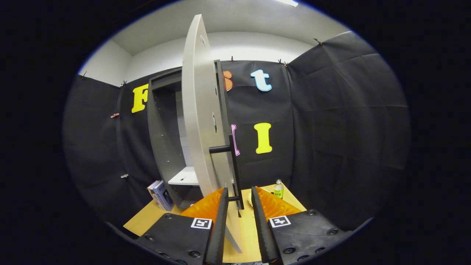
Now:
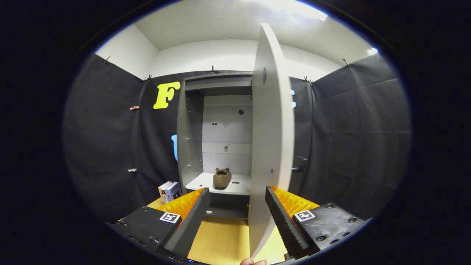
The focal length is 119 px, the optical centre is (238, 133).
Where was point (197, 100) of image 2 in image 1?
[168, 97]
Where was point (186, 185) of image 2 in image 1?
[168, 181]
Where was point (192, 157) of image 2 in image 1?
[170, 152]
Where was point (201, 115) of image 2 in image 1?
[174, 110]
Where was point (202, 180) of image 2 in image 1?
[184, 173]
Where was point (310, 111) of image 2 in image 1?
[287, 92]
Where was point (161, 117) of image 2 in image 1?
[140, 120]
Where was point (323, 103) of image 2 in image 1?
[300, 83]
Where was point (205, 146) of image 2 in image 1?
[184, 140]
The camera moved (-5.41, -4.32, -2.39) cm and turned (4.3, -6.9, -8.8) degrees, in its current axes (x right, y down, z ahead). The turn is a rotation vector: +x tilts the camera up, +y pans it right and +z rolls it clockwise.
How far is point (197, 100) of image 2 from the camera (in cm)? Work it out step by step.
Match in image 1: (168, 97)
Lens distortion: too large to triangulate
Estimated depth ≈ 70.9 cm
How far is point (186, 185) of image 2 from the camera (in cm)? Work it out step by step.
Match in image 1: (168, 181)
Lens distortion: too large to triangulate
Estimated depth ≈ 53.5 cm
